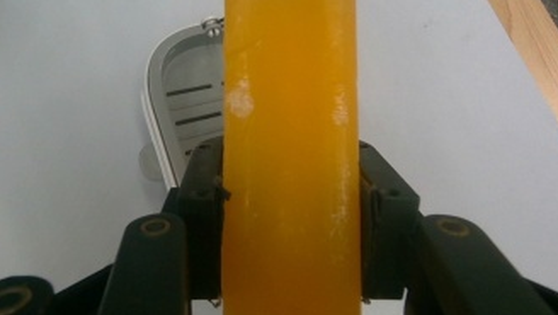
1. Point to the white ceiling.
not visible
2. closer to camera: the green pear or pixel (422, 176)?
not in this picture
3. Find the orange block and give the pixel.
(290, 154)
